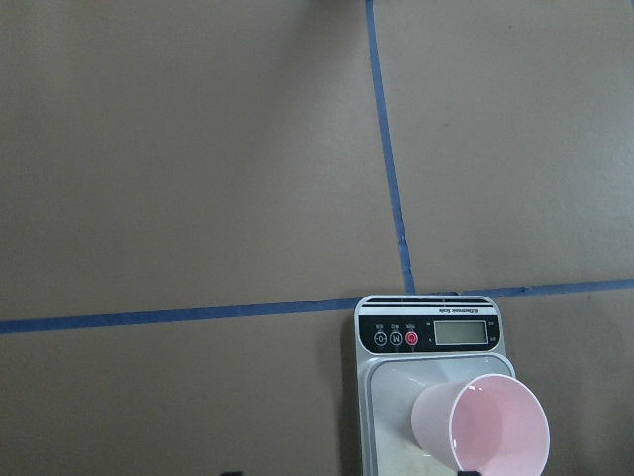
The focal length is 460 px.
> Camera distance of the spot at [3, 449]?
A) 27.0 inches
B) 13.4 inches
B
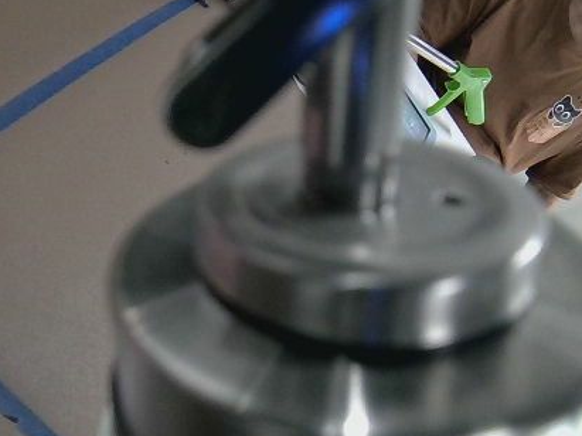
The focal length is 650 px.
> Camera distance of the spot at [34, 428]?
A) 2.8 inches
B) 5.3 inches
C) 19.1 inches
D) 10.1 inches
D
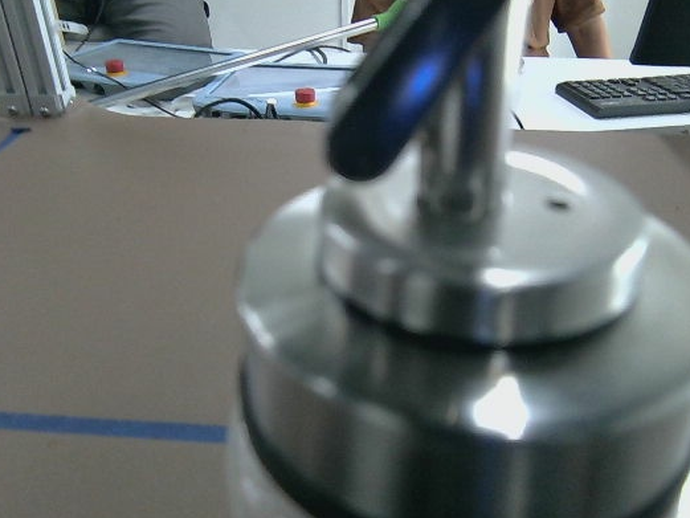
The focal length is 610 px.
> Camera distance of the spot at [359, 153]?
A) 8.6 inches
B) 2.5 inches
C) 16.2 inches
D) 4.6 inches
D
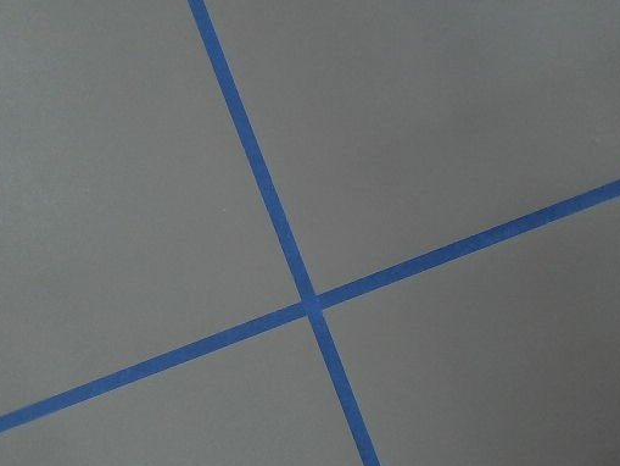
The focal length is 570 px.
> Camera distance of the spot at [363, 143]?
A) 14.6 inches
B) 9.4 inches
A
